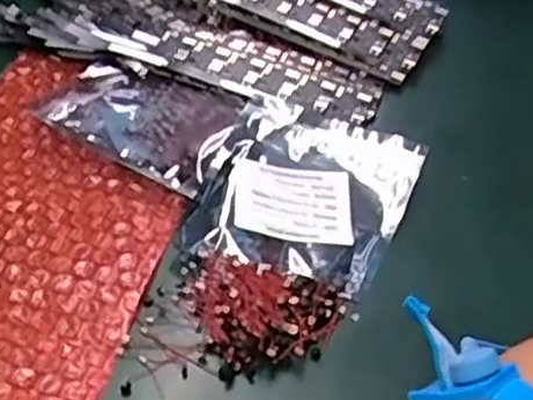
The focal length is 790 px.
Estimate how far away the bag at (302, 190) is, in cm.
39.6
